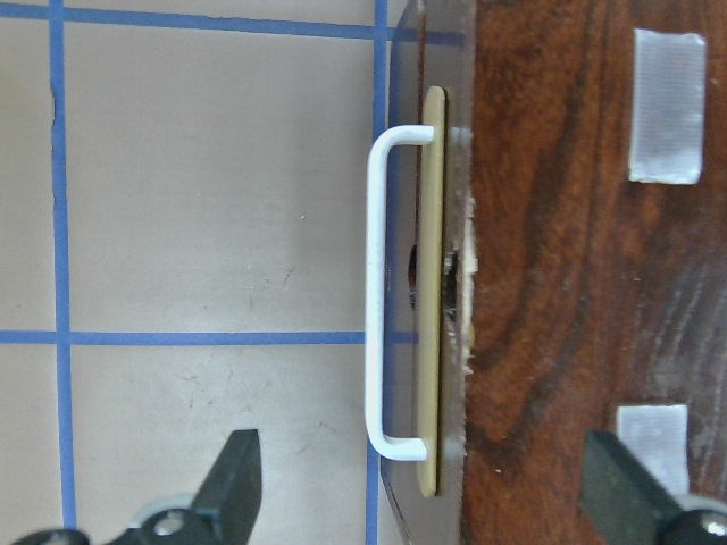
Please tell me the depth of point (66, 450) as seen from the camera. 0.404 m
Estimate the distance from the camera to point (379, 497). 0.436 m
What is the depth value of point (617, 478)? 0.124 m
